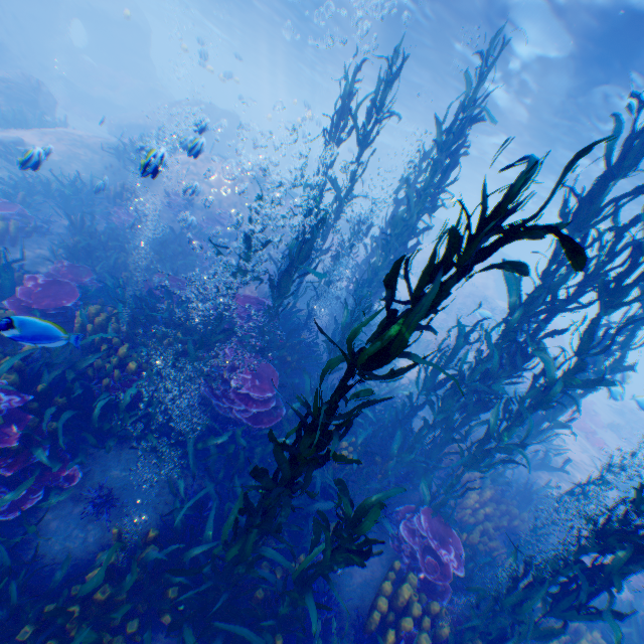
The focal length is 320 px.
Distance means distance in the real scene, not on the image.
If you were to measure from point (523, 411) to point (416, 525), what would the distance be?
302cm

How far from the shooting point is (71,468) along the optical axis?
468 centimetres

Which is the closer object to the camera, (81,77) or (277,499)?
(277,499)

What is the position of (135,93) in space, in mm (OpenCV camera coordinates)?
(-17880, -21928, 30844)

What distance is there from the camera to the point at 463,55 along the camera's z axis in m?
15.2

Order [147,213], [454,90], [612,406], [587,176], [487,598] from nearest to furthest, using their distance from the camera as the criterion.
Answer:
1. [487,598]
2. [147,213]
3. [454,90]
4. [587,176]
5. [612,406]

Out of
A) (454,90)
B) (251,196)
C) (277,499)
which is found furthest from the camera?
(454,90)

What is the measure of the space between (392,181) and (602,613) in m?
39.9

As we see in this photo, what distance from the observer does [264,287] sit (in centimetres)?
1080

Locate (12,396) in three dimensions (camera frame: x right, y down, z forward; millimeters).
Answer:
(-4088, 990, 4254)

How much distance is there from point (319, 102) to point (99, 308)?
49283 mm

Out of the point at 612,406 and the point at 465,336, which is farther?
the point at 612,406

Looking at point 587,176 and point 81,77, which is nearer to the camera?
point 587,176

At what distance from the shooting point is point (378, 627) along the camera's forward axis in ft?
16.3

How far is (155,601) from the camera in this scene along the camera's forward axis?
13.4 feet

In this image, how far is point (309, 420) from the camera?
759 cm

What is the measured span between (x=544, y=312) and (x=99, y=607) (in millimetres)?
7664

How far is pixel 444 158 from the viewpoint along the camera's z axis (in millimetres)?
7746

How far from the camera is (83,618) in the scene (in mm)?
3910

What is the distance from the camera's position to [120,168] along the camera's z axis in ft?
48.5

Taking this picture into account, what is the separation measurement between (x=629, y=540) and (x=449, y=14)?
57.6 feet

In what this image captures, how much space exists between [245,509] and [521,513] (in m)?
8.40

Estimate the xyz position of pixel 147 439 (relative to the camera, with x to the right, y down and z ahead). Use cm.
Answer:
(-291, 195, 537)
